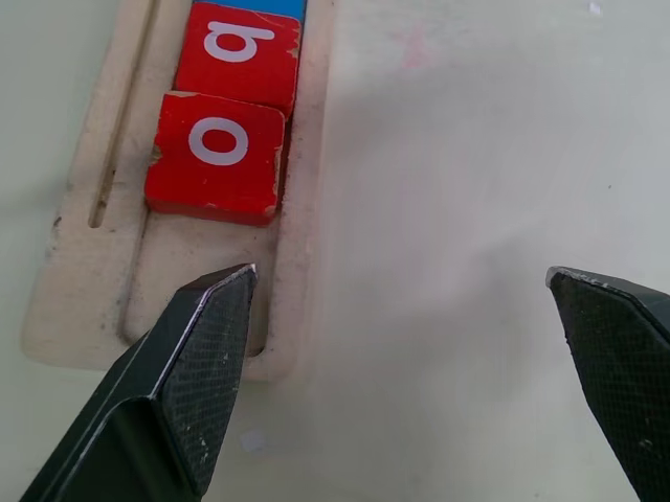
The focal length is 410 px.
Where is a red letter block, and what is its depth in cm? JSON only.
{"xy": [215, 172], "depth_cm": 10.3}
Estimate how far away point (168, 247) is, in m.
0.10
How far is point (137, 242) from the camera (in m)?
0.10
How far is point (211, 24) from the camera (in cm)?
11.6
